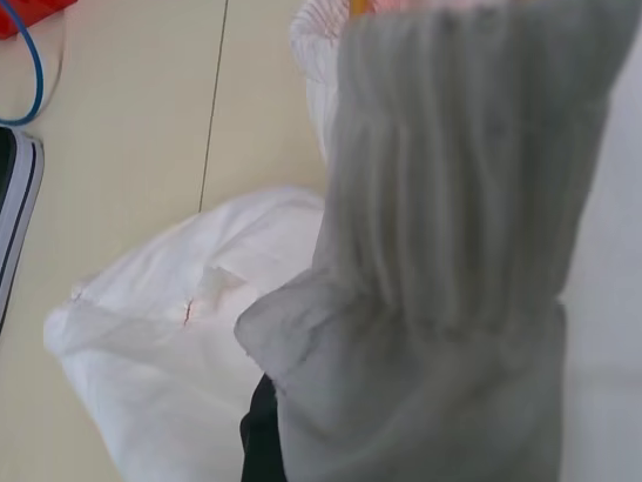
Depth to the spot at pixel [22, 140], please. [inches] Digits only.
15.9
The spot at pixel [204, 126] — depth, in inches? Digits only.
12.0
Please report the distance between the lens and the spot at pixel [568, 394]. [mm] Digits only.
170
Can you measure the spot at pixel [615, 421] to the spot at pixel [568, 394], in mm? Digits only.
17
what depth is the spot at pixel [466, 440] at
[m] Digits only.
0.079
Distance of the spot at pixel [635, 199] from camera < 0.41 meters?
Yes.
